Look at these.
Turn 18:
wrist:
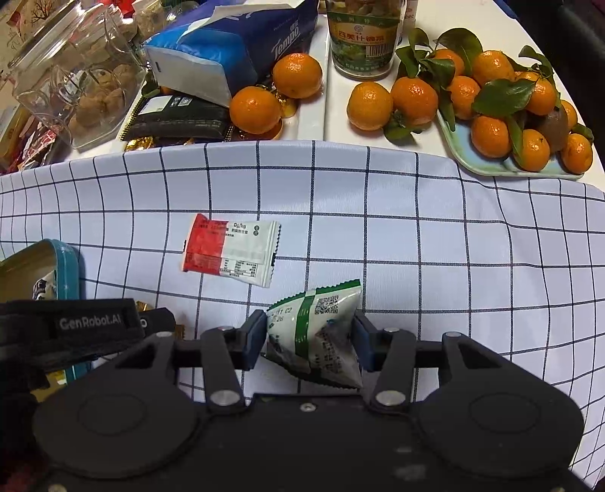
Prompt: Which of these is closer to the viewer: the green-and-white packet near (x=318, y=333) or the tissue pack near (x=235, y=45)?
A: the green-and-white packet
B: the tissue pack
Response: A

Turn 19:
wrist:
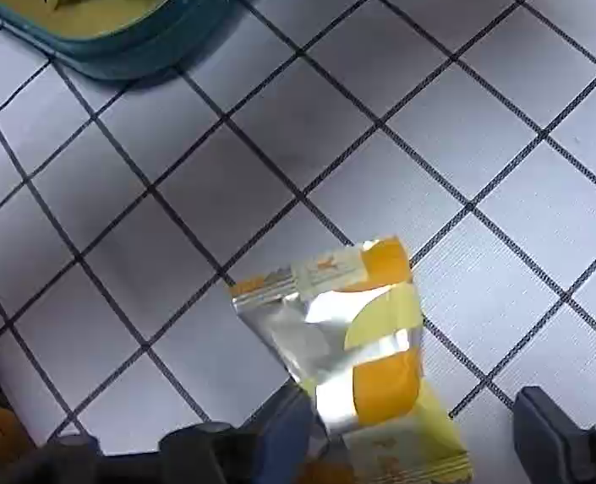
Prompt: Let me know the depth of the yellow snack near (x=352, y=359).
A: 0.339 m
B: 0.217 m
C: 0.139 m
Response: C

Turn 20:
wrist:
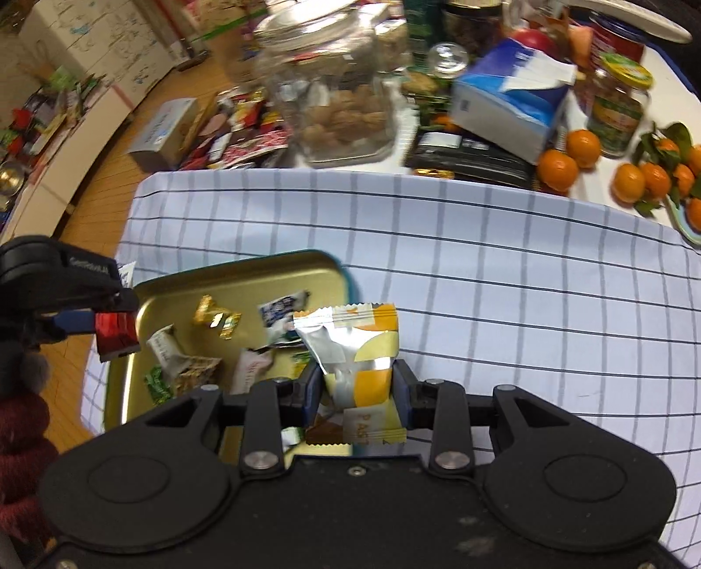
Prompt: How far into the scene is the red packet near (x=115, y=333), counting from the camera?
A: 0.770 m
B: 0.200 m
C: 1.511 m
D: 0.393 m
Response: B

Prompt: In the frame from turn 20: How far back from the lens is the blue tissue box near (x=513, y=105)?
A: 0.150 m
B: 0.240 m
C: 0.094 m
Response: B

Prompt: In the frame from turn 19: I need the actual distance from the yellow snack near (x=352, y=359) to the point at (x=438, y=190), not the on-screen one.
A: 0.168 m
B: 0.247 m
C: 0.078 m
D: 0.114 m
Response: C

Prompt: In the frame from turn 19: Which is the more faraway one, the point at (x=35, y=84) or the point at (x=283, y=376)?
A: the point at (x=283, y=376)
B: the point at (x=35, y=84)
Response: B

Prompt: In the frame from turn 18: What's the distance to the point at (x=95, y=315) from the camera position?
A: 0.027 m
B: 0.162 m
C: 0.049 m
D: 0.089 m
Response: D

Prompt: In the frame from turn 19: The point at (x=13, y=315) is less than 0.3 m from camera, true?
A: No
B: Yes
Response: B

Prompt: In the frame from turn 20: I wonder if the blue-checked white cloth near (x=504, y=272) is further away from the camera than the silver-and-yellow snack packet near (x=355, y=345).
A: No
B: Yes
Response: B

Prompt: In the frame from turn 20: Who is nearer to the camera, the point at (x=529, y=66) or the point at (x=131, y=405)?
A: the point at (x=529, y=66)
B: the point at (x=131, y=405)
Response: A

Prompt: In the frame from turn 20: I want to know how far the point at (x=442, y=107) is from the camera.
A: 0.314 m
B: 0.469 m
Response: A

